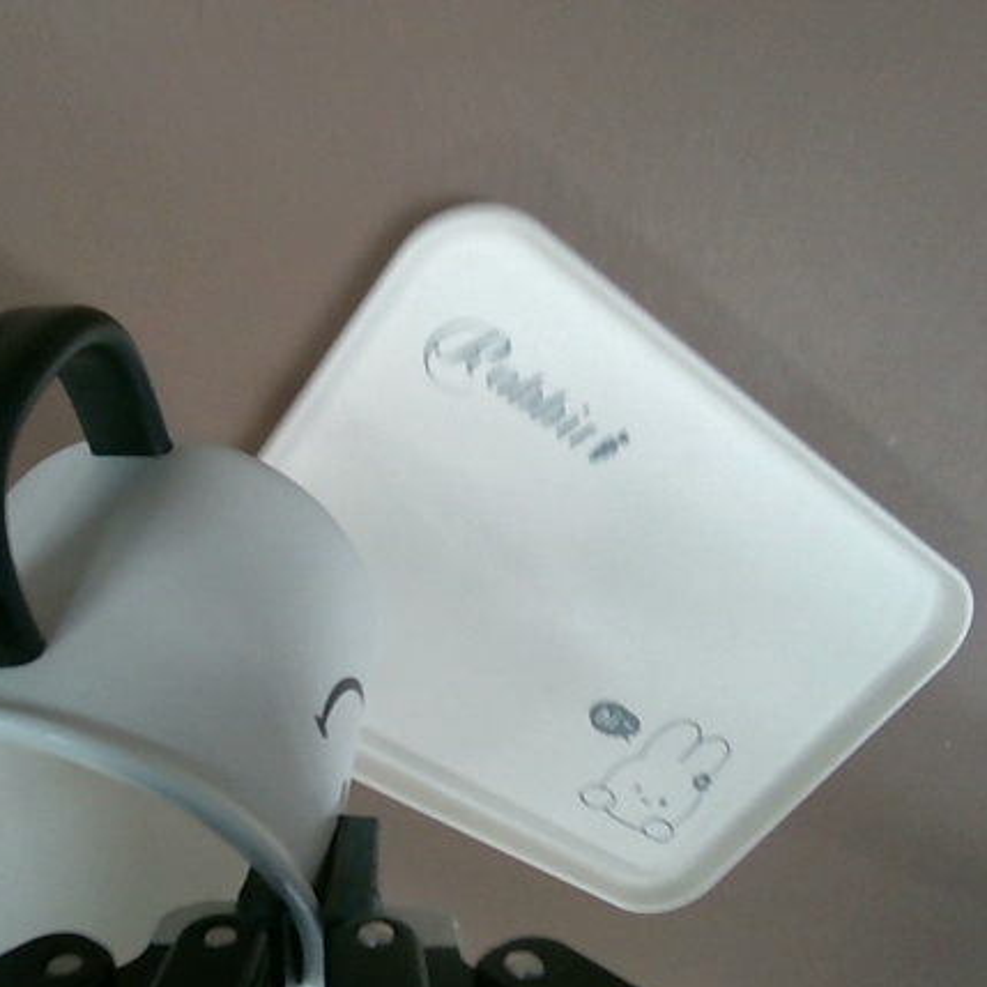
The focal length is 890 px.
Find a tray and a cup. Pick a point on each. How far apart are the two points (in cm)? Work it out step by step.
Tray: pixel (620, 578), depth ≈ 37.0 cm
Cup: pixel (152, 666), depth ≈ 14.0 cm
Gap across the image ≈ 13.7 cm
Depth gap = 37.0 − 14.0 = 23.0 cm
Distance = √(gap across the image² + depth gap²) = √(13.7² + 23.0²) = 26.8 cm
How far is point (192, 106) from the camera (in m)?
0.28
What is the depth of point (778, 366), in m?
0.34
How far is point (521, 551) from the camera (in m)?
0.36
